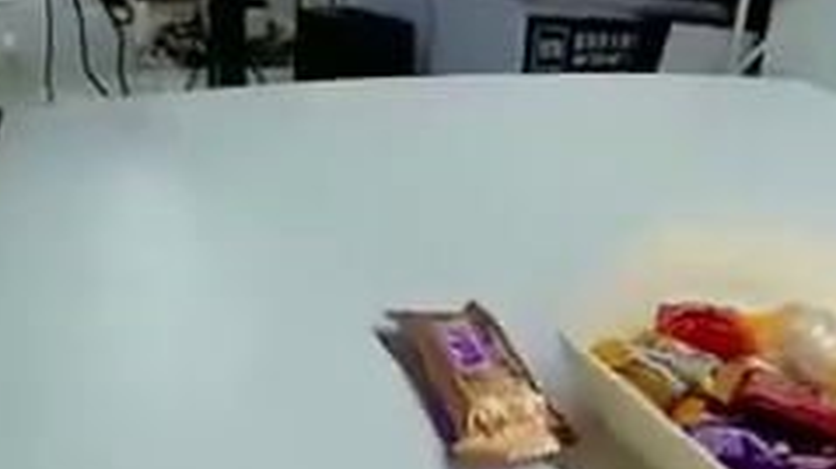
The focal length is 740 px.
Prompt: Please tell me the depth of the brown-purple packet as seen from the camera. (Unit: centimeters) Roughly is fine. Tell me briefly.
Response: That's 22cm.

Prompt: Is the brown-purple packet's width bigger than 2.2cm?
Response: yes

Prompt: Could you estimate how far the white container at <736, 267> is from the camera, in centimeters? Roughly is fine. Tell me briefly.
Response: 30cm from the camera.

